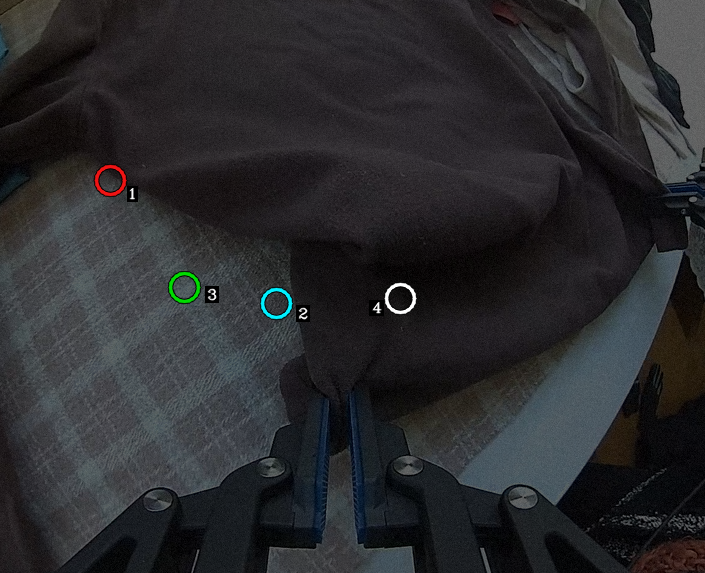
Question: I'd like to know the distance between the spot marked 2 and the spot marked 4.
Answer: 71 millimetres.

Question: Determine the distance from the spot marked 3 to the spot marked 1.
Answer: 75 millimetres.

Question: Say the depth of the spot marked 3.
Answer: 168 millimetres.

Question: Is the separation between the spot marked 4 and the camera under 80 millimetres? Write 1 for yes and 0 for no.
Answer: 0

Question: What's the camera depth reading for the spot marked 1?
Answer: 162 millimetres.

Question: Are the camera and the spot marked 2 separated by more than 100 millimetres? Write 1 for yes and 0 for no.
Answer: 1

